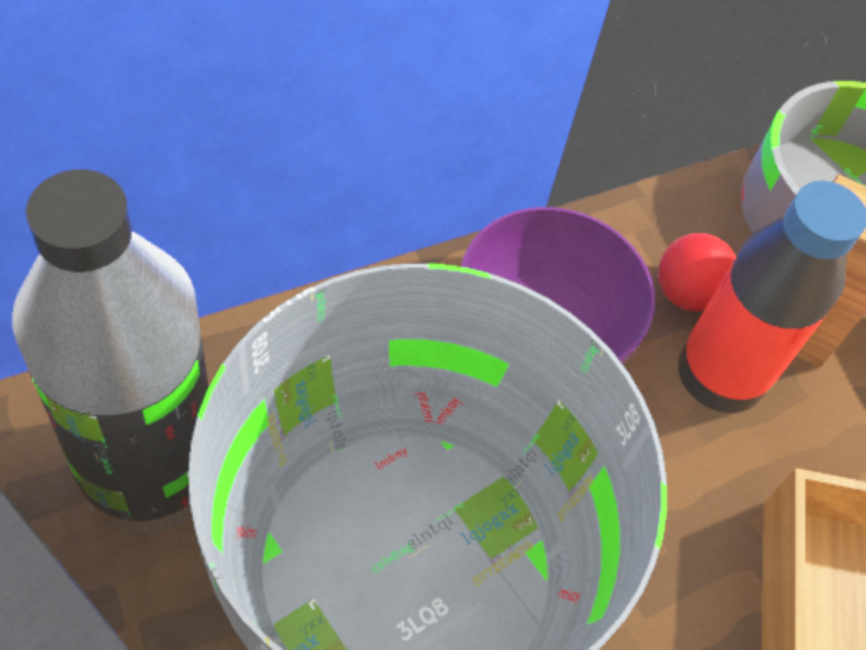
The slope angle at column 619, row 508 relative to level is 83°.
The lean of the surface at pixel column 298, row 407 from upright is 14°.
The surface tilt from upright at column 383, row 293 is 1°.
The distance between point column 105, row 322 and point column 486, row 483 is 0.214 metres.
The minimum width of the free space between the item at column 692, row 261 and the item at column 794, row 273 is 0.005 metres.
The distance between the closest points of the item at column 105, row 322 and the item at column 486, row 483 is 0.009 metres.
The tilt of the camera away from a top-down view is 31°.
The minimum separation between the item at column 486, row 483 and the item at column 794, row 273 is 0.085 metres.
